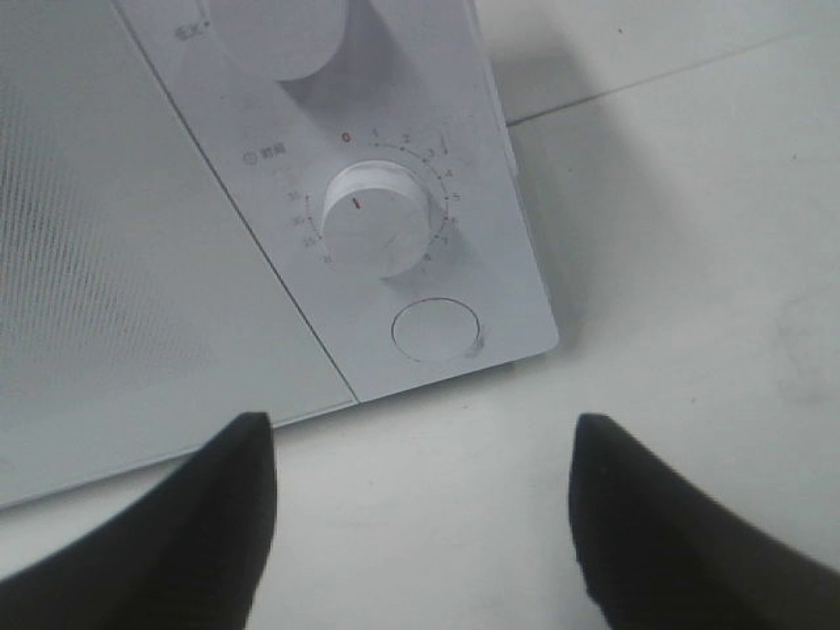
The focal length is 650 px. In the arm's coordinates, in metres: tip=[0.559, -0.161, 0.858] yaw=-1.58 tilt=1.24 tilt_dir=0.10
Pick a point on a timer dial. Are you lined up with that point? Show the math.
Timer dial: pixel (378, 218)
Where the gripper would land, going straight down: below the picture
Offset right in the picture ≈ -0.017 m
Offset up in the picture ≈ 0.107 m
Picture right, in the arm's axes = (cos(yaw), sin(yaw)) = (cos(-1.58), sin(-1.58)) = (-0.009, -1.000)
Picture up, in the arm's axes = (-sin(yaw), cos(yaw)) = (1.000, -0.009)
Move = offset right × picture right + offset up × picture up = -0.017 × (-0.009, -1.000) + 0.107 × (1.000, -0.009) = (0.107, 0.016) m
Goal = tip + move = (0.559, -0.161) + (0.107, 0.016) = (0.666, -0.145) m
Length of the move = √(0.107² + 0.016²) = 0.108 m
Lined up (within 0.02 m)? 0.108 ≥ 0.02, so no
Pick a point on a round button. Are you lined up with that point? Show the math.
Round button: pixel (436, 330)
Where the gripper would land, going straight down: below the picture
Offset right in the picture ≈ -0.016 m
Offset up in the picture ≈ 0.121 m
Picture right, in the arm's axes = (cos(yaw), sin(yaw)) = (cos(-1.58), sin(-1.58)) = (-0.009, -1.000)
Picture up, in the arm's axes = (-sin(yaw), cos(yaw)) = (1.000, -0.009)
Move = offset right × picture right + offset up × picture up = -0.016 × (-0.009, -1.000) + 0.121 × (1.000, -0.009) = (0.121, 0.015) m
Goal = tip + move = (0.559, -0.161) + (0.121, 0.015) = (0.680, -0.146) m
Length of the move = √(0.121² + 0.015²) = 0.122 m
Lined up (within 0.02 m)? 0.122 ≥ 0.02, so no
